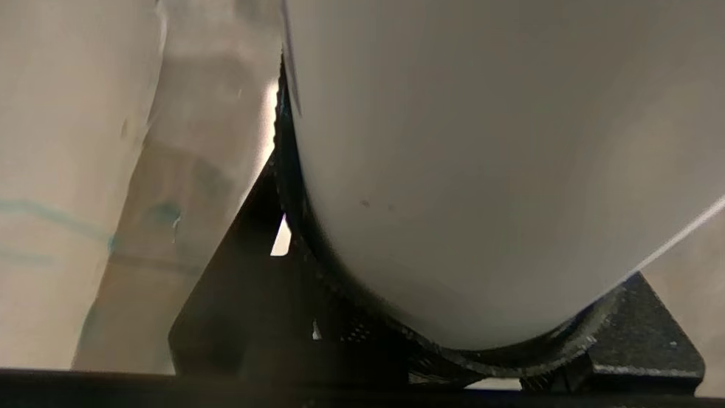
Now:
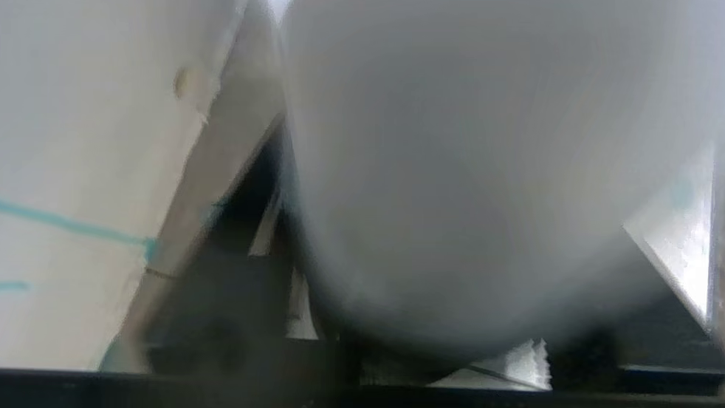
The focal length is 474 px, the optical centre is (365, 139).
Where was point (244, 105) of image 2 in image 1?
[167, 139]
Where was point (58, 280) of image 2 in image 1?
[66, 256]
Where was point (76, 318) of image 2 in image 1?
[74, 283]
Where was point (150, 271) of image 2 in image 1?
[114, 255]
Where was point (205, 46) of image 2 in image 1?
[137, 101]
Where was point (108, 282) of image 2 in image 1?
[89, 262]
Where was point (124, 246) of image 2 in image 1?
[95, 237]
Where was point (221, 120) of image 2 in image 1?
[151, 150]
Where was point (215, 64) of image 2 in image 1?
[143, 112]
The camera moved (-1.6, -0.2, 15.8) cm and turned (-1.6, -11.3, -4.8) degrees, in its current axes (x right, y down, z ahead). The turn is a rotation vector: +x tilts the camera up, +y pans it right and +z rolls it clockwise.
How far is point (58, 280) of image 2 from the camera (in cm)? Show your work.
In image 1: (66, 256)
Lens distortion: small
With the camera's turn undone = (66, 256) rotated by (1.6, 11.3, 4.8) degrees = (178, 212)
Parallax in x = 178 - 58 = 120 px
Pixels from centre = 178 - 365 = -187 px
Depth = (focal length * move right - pixels from centre * move ahead) / parallax = (474 * (-1.6) - (-187) * 15.8) / 120 = (-758.4 - (-2954.6)) / 120 = 2196.2 / 120 = 18.3 cm
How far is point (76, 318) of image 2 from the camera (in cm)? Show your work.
In image 1: (74, 283)
Lens distortion: small
With the camera's turn undone = (74, 283) rotated by (1.6, 11.3, 4.8) degrees = (183, 237)
Parallax in x = 183 - 76 = 107 px
Pixels from centre = 183 - 365 = -182 px
Depth = (focal length * move right - pixels from centre * move ahead) / parallax = (474 * (-1.6) - (-182) * 15.8) / 107 = (-758.4 - (-2875.6)) / 107 = 2117.2 / 107 = 19.8 cm
